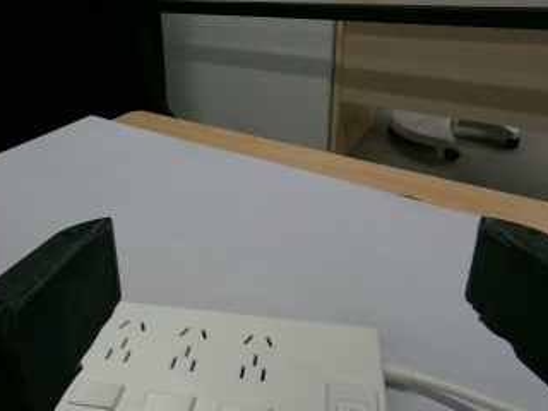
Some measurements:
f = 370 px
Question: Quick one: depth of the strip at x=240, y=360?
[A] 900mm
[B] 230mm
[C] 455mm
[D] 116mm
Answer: B

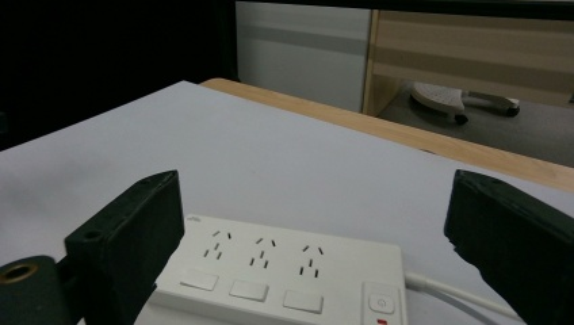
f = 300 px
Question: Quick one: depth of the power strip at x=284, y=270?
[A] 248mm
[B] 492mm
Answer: A

